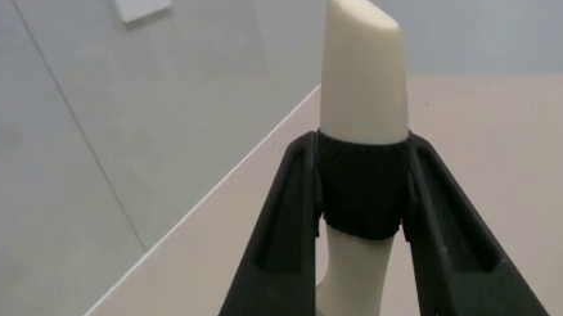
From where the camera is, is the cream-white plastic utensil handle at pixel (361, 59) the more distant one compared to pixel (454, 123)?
Nope.
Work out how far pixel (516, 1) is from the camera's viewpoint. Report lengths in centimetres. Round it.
158 cm.
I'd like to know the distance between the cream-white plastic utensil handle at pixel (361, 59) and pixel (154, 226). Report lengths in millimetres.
Estimated: 496 mm.
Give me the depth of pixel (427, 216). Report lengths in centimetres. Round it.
9 cm or so.
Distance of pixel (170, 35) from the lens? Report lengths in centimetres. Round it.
That's 54 cm.
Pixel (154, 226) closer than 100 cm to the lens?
Yep.
